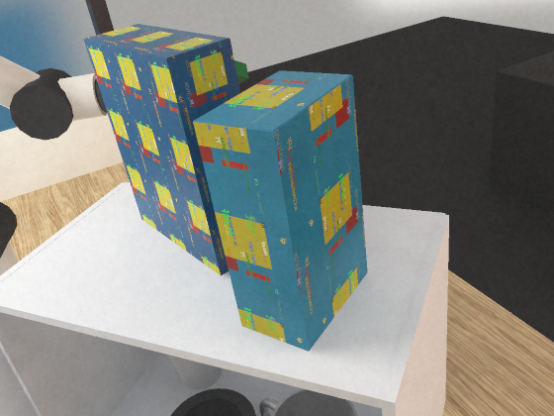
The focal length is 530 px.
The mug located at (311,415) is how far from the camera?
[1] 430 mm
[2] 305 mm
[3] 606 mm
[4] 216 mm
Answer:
3
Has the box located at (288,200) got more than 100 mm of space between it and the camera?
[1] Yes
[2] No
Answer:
1
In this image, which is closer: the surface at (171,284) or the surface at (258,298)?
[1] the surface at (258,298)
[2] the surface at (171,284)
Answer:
1
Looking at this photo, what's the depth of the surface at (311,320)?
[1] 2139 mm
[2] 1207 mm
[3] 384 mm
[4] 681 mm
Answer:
3
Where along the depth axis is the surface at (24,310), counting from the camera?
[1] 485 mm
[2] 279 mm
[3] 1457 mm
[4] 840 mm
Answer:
1
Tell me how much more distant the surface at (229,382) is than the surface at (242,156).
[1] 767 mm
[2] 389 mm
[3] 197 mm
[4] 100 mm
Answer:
2
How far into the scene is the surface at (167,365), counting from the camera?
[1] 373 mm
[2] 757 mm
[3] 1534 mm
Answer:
2
